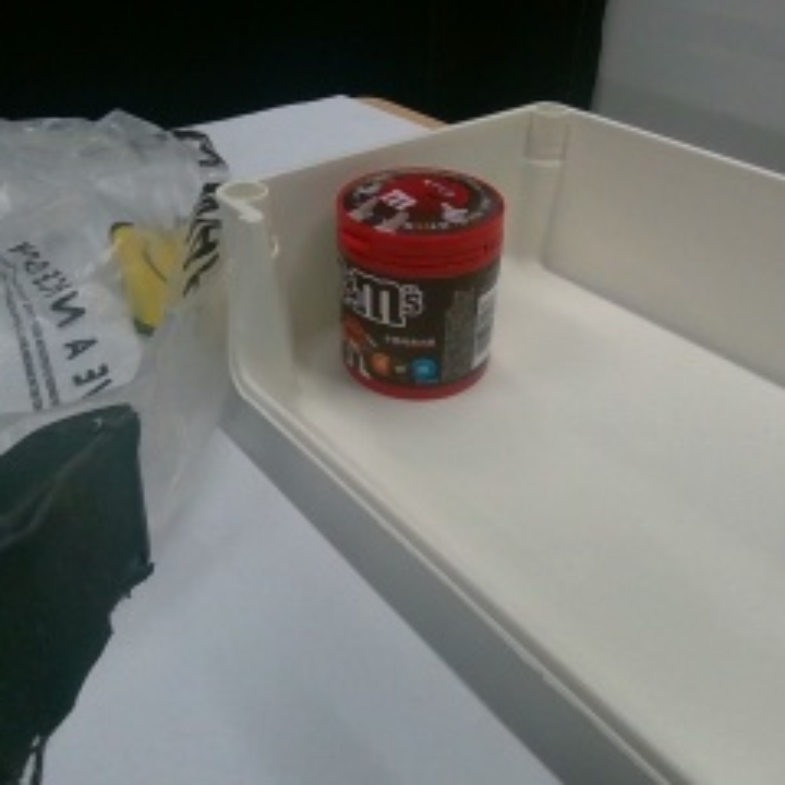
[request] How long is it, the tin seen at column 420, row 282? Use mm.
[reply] 89 millimeters.
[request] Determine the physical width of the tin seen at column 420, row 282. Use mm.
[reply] 58 millimeters.
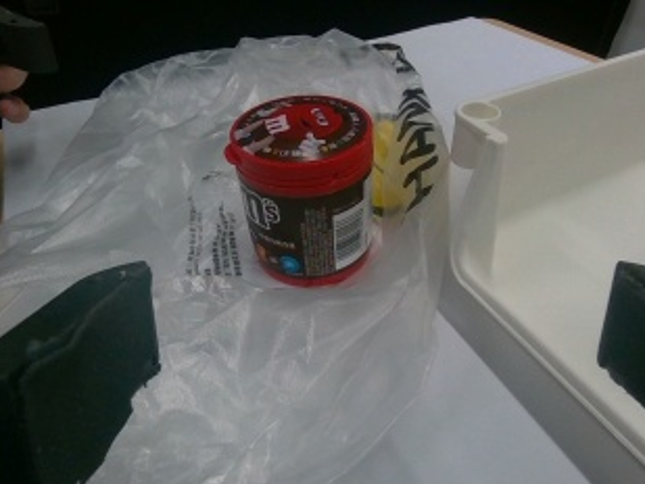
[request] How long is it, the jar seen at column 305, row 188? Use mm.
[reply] 91 millimeters.
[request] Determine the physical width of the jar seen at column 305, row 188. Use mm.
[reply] 56 millimeters.
